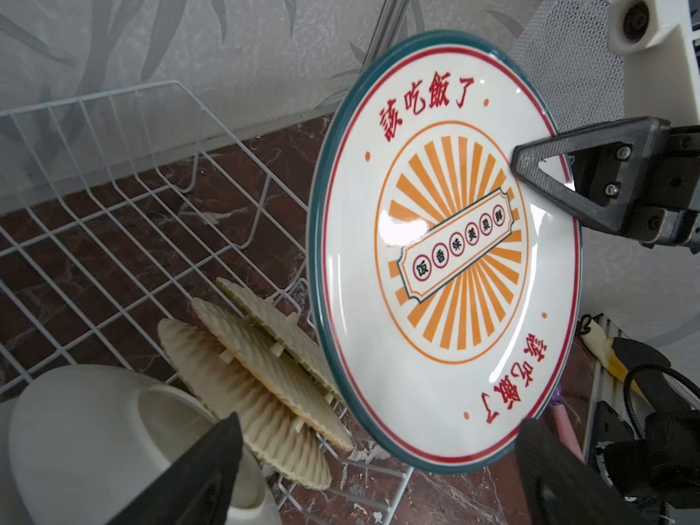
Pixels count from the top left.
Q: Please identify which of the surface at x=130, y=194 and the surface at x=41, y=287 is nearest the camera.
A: The surface at x=41, y=287, I think.
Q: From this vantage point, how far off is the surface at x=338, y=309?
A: I'd estimate 11.6 centimeters.
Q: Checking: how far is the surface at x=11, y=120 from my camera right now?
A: 35.3 centimeters or so.
